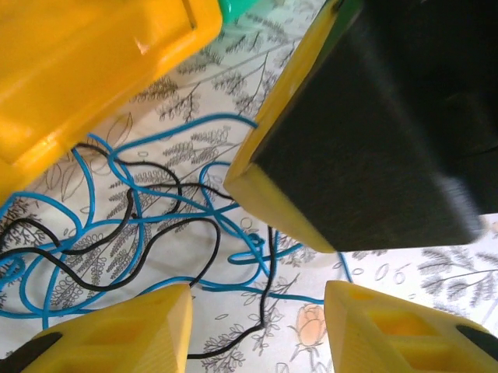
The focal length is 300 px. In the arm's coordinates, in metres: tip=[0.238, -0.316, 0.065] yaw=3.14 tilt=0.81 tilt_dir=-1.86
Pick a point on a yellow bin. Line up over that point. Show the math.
Yellow bin: at (78, 57)
Spot straight below the gripper: (227, 294)
Offset right in the image ~ -0.061 m
Offset up in the image ~ 0.078 m
Image right, in the arm's axes = (cos(yaw), sin(yaw)) = (cos(3.14), sin(3.14)) = (-1.000, 0.002)
Image up, in the arm's axes = (-sin(yaw), cos(yaw)) = (-0.002, -1.000)
Move = offset right * image right + offset up * image up = -0.061 * (-1.000, 0.002) + 0.078 * (-0.002, -1.000) = (0.061, -0.078) m
Target = tip + move = (0.238, -0.316) + (0.061, -0.078) = (0.299, -0.394) m
Distance to move = sqrt(0.061**2 + (-0.078)**2) = 0.099 m
Lined up before moving (within 0.02 m)? 0.099 >= 0.02, so no
